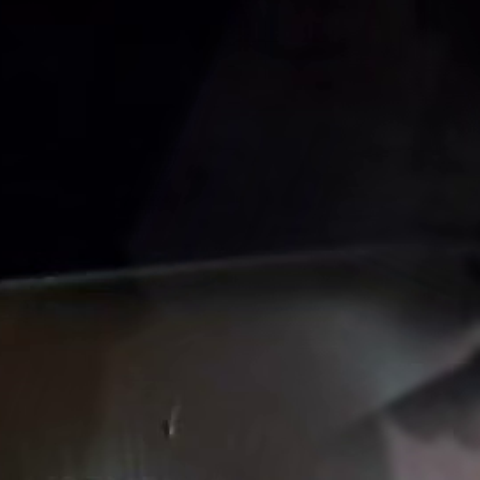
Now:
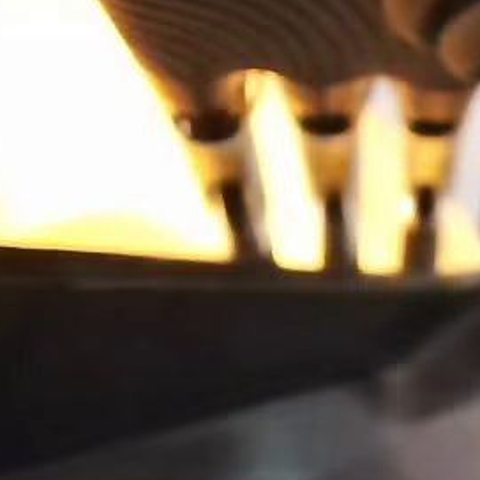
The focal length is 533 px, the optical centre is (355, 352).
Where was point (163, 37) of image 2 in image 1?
moved
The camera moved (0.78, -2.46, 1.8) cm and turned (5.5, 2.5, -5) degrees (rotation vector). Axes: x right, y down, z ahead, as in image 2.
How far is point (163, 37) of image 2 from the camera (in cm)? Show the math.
Match in image 1: it moved, so can't triangulate
Depth by eye ≈ 6.5 cm
